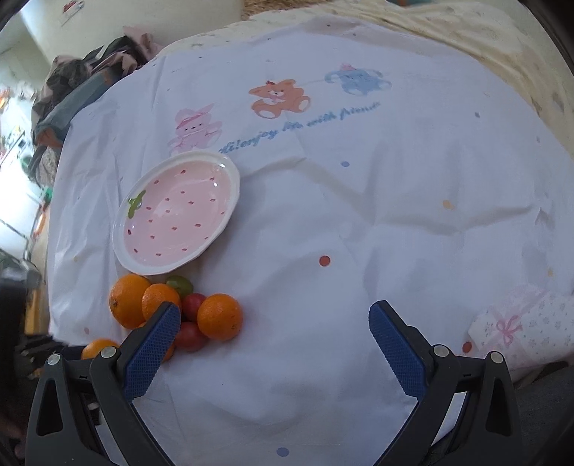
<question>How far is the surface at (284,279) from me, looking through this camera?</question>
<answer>Looks like 213 millimetres.</answer>
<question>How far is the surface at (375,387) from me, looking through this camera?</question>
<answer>Looks like 140 millimetres.</answer>
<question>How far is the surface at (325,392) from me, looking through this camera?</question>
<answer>Looks like 146 millimetres.</answer>
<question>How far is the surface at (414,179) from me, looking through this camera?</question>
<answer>Looks like 241 millimetres.</answer>
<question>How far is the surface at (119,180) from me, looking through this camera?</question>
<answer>Looks like 340 millimetres.</answer>
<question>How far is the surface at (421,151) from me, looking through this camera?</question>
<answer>Looks like 257 millimetres.</answer>
